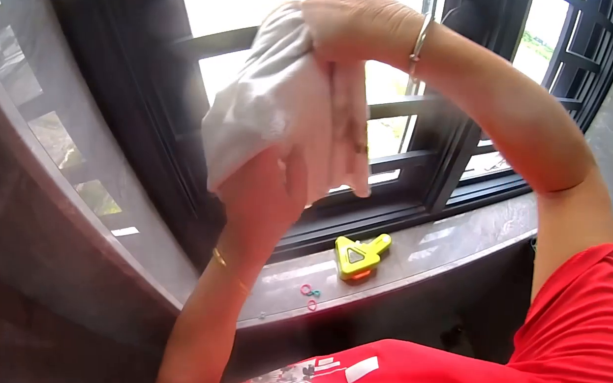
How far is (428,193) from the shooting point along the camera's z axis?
634 millimetres

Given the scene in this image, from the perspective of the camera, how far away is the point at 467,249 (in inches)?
25.18

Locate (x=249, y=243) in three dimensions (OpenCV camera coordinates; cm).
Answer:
(-6.0, 5.4, 31.3)

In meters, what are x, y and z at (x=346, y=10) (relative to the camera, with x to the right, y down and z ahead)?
(0.037, -0.149, 0.217)

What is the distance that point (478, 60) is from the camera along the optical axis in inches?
7.64

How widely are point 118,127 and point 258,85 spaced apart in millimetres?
170

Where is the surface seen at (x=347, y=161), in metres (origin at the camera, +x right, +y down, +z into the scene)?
(0.054, -0.040, 0.392)

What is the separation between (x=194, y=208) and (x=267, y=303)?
0.755 ft

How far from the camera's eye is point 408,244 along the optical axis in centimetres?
64.3

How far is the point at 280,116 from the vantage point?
25.1 cm

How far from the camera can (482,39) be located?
1.080 ft

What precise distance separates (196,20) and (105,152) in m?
0.220

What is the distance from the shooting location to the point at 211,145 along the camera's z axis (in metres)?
0.280

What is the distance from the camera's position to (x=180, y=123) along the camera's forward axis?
38.2 centimetres

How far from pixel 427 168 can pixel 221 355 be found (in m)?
0.506

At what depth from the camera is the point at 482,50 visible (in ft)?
0.634
